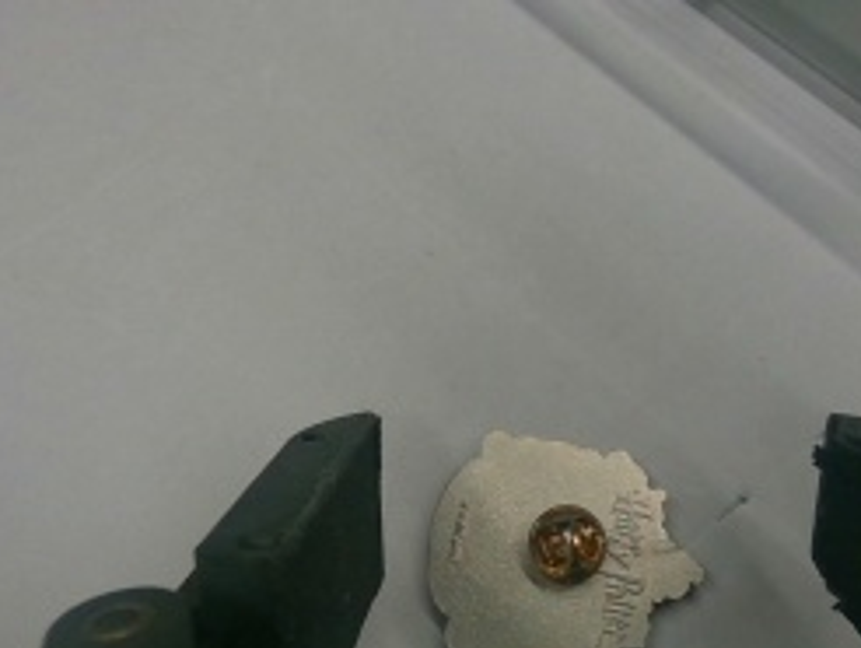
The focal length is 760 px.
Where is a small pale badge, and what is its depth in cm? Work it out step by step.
Position in the image: (554, 555)
Edges: (431, 533), (695, 584)
Size in pixels = sqrt((695 - 431)^2 + (584 - 533)^2) = 269 px
Real size ≈ 4.1 cm
Distance = focal length * real size / size in pixels = 760 * 4.1 / 269 = 11.6 cm
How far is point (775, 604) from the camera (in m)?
0.12
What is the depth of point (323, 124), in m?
0.14
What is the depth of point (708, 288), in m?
0.13
